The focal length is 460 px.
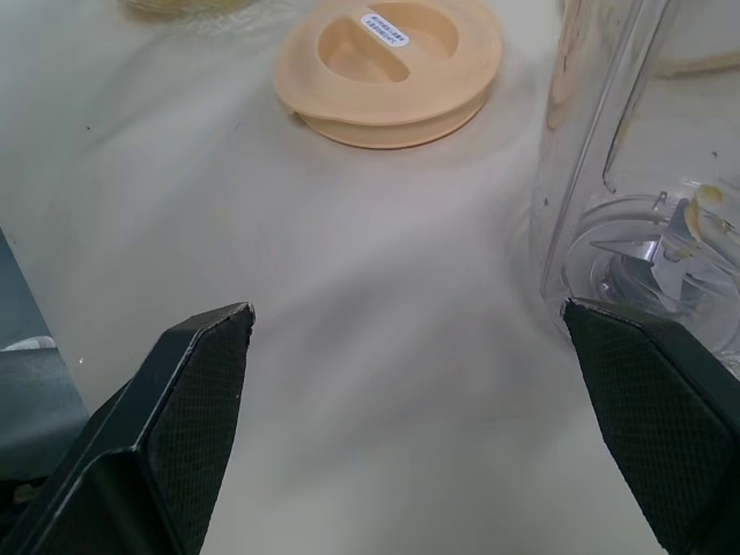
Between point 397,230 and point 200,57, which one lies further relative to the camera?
point 200,57

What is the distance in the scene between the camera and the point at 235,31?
1.044 ft

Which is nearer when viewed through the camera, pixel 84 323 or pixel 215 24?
pixel 84 323

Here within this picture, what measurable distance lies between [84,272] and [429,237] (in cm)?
17.3

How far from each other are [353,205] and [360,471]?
124mm

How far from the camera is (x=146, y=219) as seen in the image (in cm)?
24.1

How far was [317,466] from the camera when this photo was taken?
0.531 ft

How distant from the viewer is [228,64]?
0.299 m

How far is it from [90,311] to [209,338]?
17.6 cm

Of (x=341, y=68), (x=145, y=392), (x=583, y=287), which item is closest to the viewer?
(x=145, y=392)

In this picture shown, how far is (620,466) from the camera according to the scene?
8.0 cm

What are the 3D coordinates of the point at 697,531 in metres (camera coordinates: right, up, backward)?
(0.045, -0.034, -0.062)

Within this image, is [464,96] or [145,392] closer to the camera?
[145,392]

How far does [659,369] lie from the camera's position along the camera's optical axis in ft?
0.225

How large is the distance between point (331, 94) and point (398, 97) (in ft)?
0.120

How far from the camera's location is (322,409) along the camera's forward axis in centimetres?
17.3

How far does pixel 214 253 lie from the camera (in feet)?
0.728

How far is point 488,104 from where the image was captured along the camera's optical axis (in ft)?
0.835

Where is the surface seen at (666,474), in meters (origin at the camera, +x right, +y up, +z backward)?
(0.044, -0.029, -0.067)

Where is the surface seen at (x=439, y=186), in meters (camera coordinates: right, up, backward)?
(0.037, 0.046, -0.229)

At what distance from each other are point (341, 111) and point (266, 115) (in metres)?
0.054

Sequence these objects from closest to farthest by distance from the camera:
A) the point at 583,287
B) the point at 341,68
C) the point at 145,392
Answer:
the point at 145,392 < the point at 583,287 < the point at 341,68
